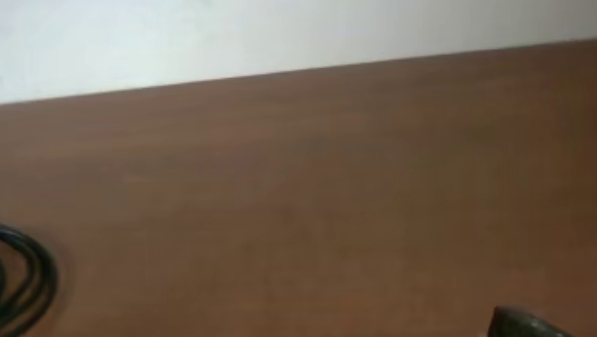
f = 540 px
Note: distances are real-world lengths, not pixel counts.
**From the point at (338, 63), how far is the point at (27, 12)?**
0.365 m.

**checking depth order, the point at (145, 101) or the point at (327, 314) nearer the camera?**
The point at (327, 314).

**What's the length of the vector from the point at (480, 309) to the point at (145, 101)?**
0.418 m.

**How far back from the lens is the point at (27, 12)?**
0.569 m.

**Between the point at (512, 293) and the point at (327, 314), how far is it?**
0.106 m.

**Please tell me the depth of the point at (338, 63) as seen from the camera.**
0.625 m.

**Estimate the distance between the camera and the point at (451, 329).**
0.309 m.

